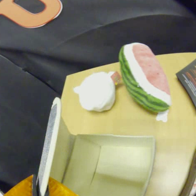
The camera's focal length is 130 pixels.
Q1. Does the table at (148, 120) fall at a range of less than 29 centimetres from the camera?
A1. no

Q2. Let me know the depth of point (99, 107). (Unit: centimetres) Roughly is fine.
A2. 48 centimetres

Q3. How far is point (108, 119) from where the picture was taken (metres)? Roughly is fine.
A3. 0.51 metres

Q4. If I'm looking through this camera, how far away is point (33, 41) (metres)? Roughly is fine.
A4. 0.64 metres

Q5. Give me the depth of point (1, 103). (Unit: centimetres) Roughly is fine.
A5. 69 centimetres

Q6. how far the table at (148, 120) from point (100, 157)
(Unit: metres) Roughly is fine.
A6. 0.22 metres

